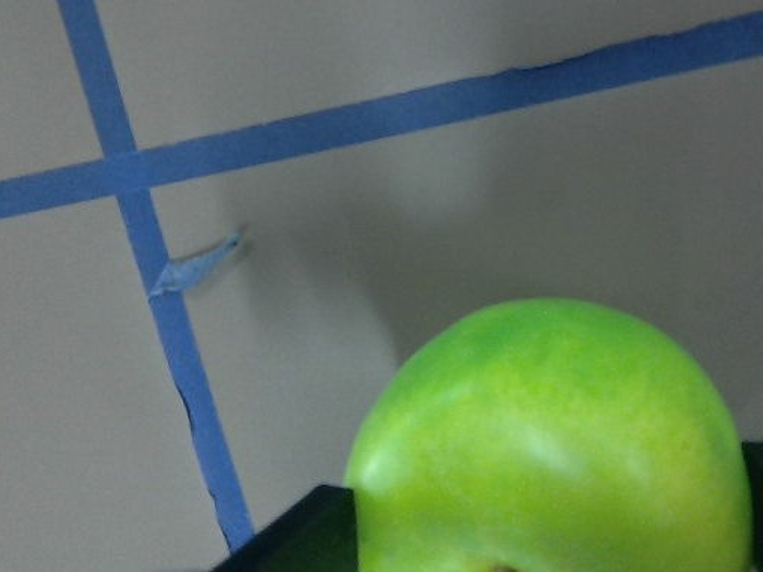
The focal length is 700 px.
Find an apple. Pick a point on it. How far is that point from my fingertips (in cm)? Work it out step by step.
Where the fingertips would meet: at (532, 464), depth ≈ 16.0 cm
Apple: at (550, 437), depth ≈ 13.2 cm
Forward = object depth − fingertip depth = 13.2 − 16.0 = -2.8 cm
Right of the fingertips ≈ 0.1 cm
Down from the fingertips ≈ -1.5 cm
Distance = √(forward² + right² + down²) = √((-2.8)² + 0.1² + (-1.5)²) = 3.2 cm
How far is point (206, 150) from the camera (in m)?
0.173
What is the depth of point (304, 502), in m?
0.128
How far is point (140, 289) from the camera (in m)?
0.182
